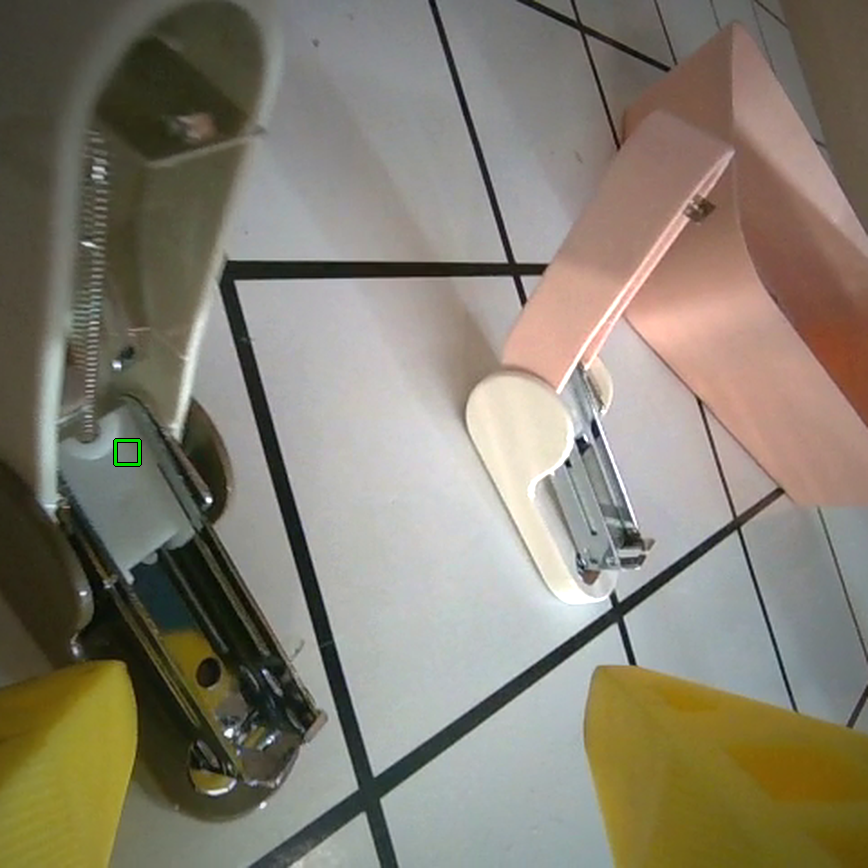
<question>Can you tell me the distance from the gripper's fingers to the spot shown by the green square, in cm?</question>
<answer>4.4</answer>
